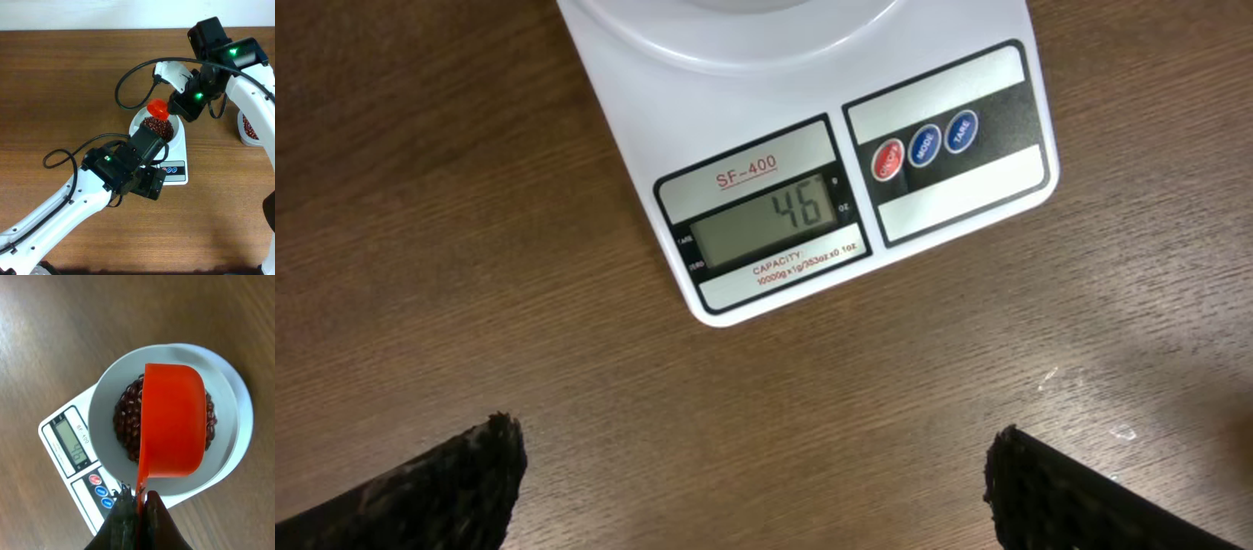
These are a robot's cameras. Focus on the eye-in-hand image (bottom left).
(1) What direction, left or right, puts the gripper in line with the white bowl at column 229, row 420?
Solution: Right.
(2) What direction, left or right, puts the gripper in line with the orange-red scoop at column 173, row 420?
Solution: Right.
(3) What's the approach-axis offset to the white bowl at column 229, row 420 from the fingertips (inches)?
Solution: About 4.1 inches along the axis.
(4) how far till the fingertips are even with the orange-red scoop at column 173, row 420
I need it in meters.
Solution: Roughly 0.017 meters.
